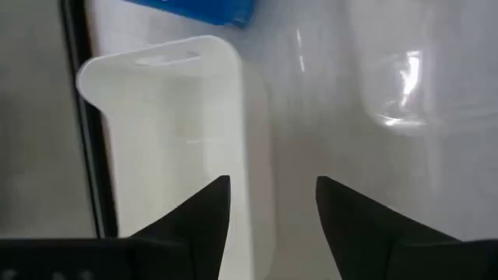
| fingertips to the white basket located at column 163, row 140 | 7.6 inches. |
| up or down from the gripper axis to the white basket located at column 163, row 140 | Down. |
